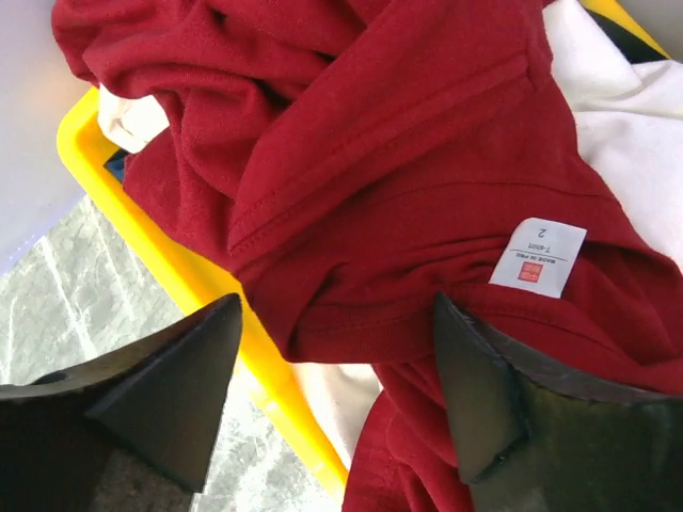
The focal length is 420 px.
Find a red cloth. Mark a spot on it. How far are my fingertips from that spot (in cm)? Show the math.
Where the fingertips would meet: at (334, 306), depth ≈ 14.9 cm
Red cloth: at (356, 152), depth ≈ 11.8 cm
Forward = object depth - fingertip depth = 11.8 - 14.9 = -3.1 cm
Right of the fingertips ≈ 0.7 cm
Down from the fingertips ≈ -4.7 cm
Total distance = √(forward² + right² + down²) = √((-3.1)² + 0.7² + (-4.7)²) = 5.7 cm
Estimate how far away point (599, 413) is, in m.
0.050
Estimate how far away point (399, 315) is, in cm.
13.4
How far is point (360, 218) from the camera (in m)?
0.135
